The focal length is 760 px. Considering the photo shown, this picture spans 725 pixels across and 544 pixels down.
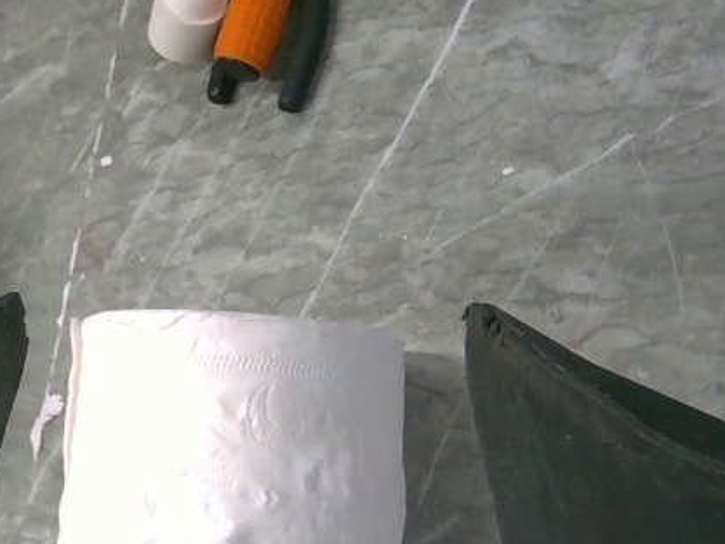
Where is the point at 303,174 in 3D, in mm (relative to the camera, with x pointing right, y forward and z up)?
(-27, 336, 44)

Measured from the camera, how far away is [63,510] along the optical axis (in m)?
0.229

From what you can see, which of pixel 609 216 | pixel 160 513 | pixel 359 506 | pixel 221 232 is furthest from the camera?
pixel 221 232

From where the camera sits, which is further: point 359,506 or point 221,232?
point 221,232

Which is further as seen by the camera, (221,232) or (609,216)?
(221,232)

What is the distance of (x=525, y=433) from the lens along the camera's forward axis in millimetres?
119

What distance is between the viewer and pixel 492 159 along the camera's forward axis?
30.9 cm

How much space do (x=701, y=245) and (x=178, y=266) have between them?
0.709 feet

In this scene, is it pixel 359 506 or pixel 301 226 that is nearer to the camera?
pixel 359 506

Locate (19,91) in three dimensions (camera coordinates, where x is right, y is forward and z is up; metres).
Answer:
(-0.197, 0.408, 0.104)

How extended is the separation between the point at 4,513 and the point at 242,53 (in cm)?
24.9

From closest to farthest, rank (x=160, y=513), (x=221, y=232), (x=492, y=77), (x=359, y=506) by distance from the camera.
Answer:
1. (x=160, y=513)
2. (x=359, y=506)
3. (x=492, y=77)
4. (x=221, y=232)

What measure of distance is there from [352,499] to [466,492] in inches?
3.08

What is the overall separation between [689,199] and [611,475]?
8.54 inches

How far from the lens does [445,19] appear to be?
0.327 metres

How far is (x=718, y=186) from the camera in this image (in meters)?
0.281

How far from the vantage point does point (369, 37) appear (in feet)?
1.112

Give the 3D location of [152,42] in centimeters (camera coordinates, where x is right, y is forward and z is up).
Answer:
(-10.2, 35.1, 11.1)

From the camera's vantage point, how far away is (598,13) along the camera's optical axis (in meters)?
0.306

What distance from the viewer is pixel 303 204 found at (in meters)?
0.333

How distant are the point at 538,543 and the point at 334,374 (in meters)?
0.115

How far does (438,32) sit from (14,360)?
244 millimetres

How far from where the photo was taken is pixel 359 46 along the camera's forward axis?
1.115 feet
